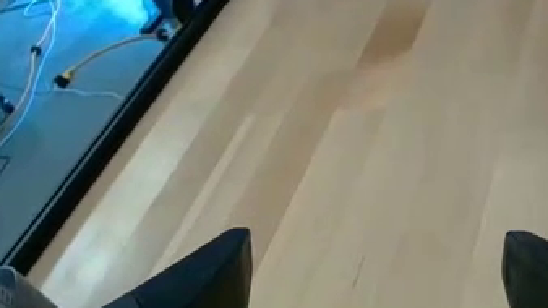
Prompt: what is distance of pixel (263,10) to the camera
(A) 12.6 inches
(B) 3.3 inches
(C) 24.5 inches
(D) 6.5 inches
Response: (C) 24.5 inches

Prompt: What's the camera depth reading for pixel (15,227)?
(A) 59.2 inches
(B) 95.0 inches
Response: (B) 95.0 inches

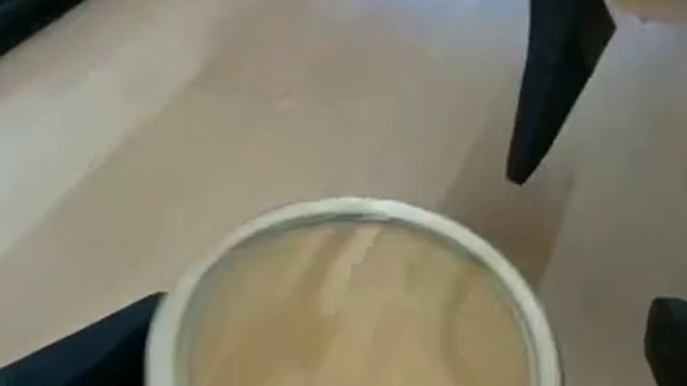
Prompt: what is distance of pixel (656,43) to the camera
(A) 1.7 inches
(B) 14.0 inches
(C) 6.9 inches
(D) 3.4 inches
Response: (B) 14.0 inches

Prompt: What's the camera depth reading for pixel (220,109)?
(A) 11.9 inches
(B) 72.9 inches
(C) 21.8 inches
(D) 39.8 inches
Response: (A) 11.9 inches

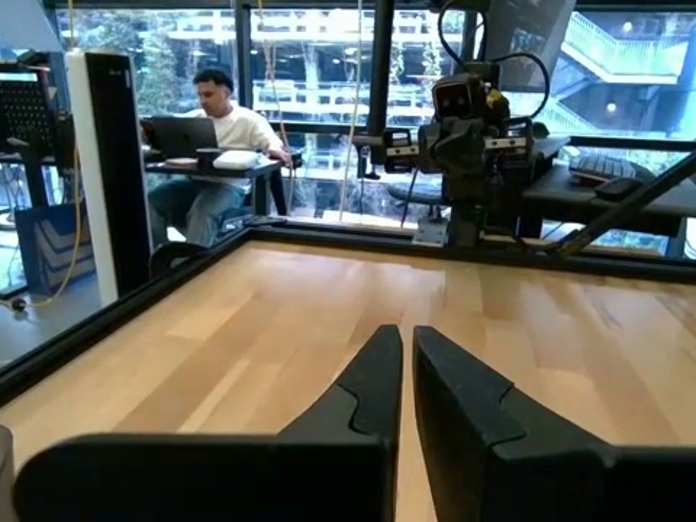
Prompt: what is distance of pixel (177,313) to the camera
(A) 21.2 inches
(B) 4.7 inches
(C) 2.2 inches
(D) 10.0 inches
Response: (A) 21.2 inches

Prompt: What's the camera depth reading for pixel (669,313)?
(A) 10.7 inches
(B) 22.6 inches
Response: (B) 22.6 inches

